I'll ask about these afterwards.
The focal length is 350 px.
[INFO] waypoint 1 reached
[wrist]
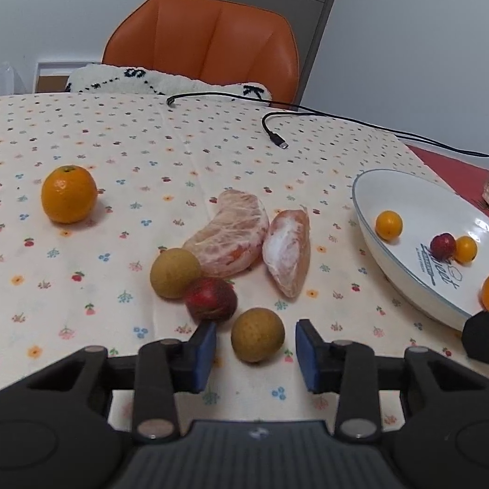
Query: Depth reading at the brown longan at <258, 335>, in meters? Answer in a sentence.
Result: The camera is separated from the brown longan at <258, 335> by 0.156 metres.
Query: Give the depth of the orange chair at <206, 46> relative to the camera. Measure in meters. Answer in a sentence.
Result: The camera depth at the orange chair at <206, 46> is 0.764 metres.
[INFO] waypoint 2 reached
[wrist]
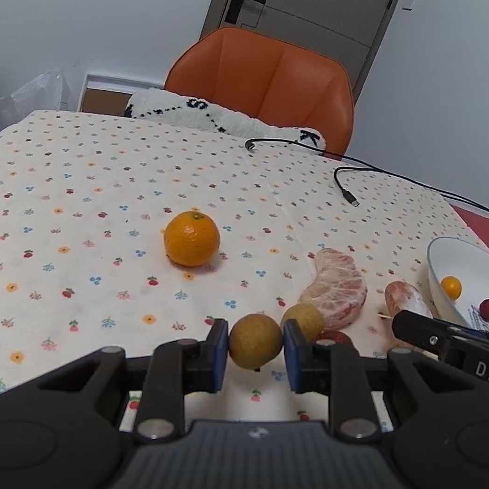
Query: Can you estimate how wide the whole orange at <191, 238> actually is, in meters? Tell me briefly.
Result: Measured across, the whole orange at <191, 238> comes to 0.038 metres.
